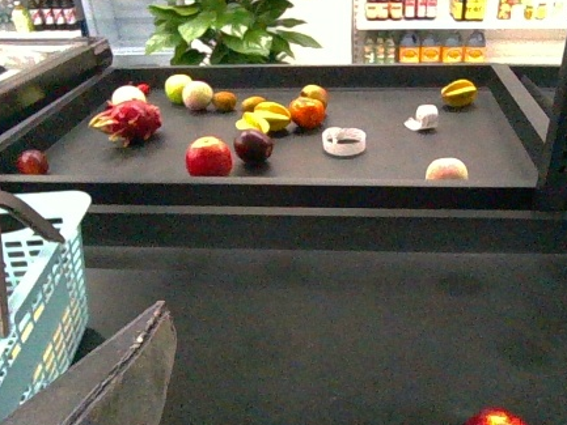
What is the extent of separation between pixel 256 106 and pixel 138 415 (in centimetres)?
131.2

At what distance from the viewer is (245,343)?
702 mm

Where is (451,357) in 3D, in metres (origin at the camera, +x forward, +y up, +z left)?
(0.649, -0.185, -0.213)

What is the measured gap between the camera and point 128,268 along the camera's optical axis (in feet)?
2.810

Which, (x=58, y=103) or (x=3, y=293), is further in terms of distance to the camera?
(x=58, y=103)

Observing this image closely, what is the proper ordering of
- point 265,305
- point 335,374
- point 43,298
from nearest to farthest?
point 43,298, point 335,374, point 265,305

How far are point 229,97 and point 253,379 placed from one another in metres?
0.930

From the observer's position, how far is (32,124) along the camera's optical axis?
3.984 ft

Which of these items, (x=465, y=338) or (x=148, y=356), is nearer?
(x=148, y=356)

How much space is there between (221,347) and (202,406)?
0.297 feet

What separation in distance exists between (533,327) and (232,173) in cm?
66.2

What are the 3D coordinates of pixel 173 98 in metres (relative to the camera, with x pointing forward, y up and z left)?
(1.496, 0.322, 0.308)

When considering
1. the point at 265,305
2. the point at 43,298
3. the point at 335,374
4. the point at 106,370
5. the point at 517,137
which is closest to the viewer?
the point at 106,370

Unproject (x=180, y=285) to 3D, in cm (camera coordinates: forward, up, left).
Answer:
(81.2, -11.1, 15.5)

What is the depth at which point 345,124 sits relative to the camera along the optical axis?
1297 millimetres

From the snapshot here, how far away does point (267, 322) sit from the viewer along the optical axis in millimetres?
732

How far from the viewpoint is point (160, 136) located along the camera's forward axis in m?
1.296

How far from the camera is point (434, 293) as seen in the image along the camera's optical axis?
75.2 cm

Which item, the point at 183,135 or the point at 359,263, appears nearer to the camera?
the point at 359,263

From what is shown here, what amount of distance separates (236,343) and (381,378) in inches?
7.75

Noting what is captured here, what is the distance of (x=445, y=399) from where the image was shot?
59.7 centimetres

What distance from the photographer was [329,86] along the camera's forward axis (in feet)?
5.086

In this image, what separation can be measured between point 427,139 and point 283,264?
0.558 metres
